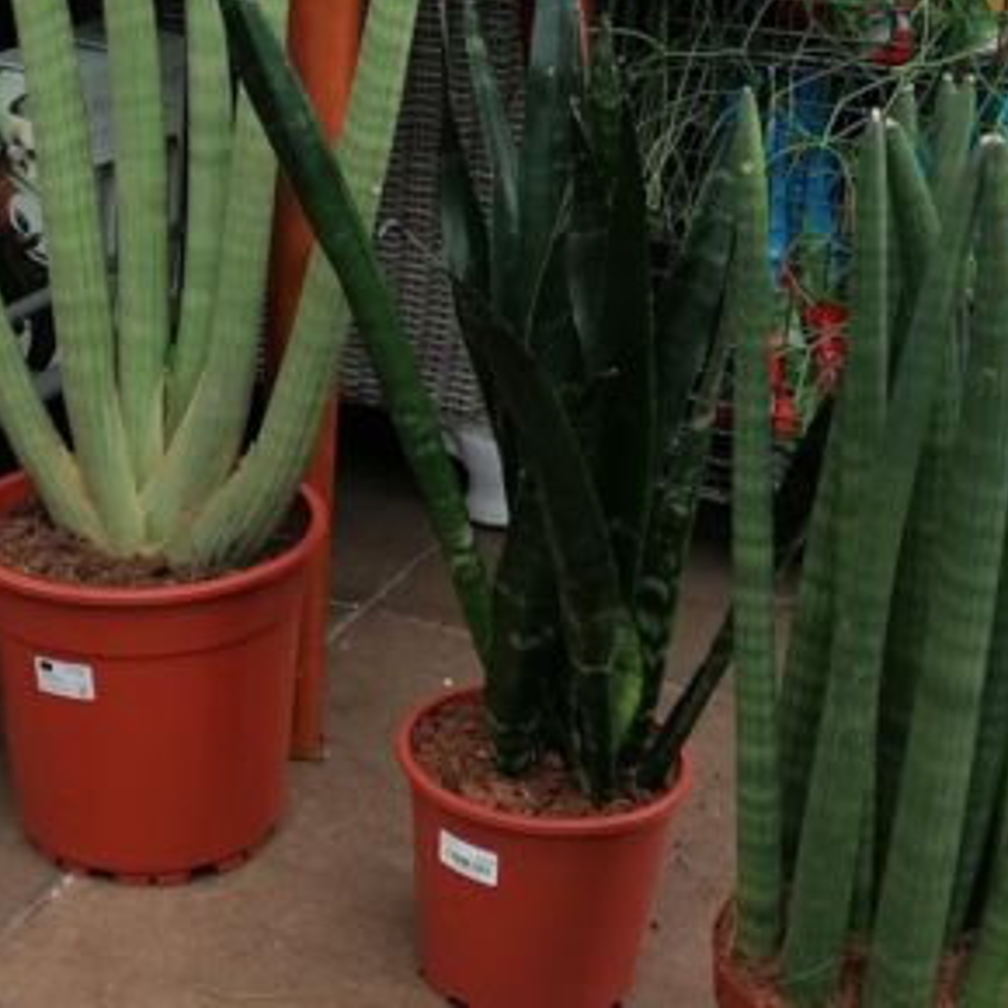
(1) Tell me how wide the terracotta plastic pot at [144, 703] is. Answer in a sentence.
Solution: I'd put it at 0.31 m.
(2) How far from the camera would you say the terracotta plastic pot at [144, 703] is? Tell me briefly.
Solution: Depth: 2.36 m.
